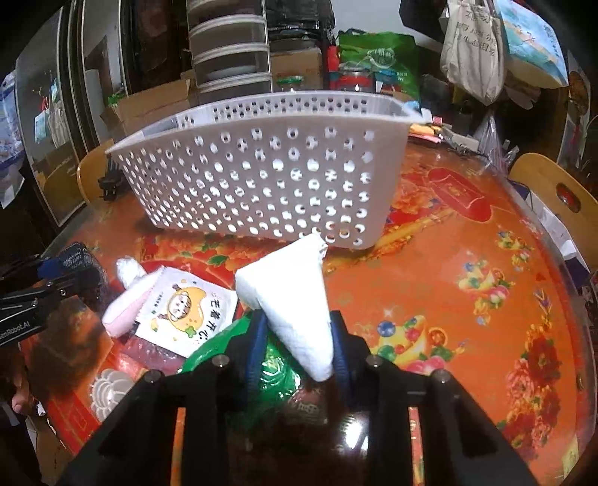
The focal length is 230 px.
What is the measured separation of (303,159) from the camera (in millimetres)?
138

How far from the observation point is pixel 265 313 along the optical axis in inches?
4.71

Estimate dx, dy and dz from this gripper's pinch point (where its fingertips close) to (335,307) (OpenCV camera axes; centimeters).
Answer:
(2.9, 0.2, 4.0)

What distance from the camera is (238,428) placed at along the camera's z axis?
0.355 feet

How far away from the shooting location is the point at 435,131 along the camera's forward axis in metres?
0.446

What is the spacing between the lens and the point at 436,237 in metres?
0.217

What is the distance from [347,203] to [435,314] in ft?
0.367

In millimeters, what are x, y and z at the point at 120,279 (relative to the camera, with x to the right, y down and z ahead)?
(-172, 22, 175)

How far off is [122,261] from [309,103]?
30.7 cm

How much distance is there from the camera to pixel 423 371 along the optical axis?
0.125m

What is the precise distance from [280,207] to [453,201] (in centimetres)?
25.8

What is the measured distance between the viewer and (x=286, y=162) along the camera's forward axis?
142mm

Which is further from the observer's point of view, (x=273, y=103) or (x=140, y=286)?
(x=273, y=103)

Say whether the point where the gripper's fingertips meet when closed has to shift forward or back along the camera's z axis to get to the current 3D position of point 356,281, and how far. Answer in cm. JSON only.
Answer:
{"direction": "forward", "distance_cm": 5.6}

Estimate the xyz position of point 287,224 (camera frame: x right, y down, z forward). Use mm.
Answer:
(-7, -27, 192)

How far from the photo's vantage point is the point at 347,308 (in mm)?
168

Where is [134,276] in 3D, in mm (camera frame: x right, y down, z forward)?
(-154, 19, 178)

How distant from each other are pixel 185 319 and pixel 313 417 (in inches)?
4.11

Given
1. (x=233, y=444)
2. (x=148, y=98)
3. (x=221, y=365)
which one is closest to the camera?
(x=221, y=365)

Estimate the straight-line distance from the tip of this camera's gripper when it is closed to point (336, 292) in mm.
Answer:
60

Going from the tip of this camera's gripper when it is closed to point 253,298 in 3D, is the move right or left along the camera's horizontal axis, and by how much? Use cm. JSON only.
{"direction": "left", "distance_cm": 2.5}

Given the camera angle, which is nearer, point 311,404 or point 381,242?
point 311,404

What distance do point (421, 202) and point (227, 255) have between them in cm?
24.8

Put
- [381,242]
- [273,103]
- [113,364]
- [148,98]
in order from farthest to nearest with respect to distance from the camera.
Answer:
[148,98]
[273,103]
[381,242]
[113,364]

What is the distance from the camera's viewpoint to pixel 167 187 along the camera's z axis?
18.3 cm

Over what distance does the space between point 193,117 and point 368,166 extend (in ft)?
1.015

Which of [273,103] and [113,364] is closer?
[113,364]
